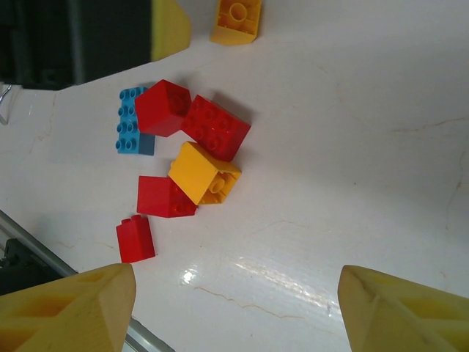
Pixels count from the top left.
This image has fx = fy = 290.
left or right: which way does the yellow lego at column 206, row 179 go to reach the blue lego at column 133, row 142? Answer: left
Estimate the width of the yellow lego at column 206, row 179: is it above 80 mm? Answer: no
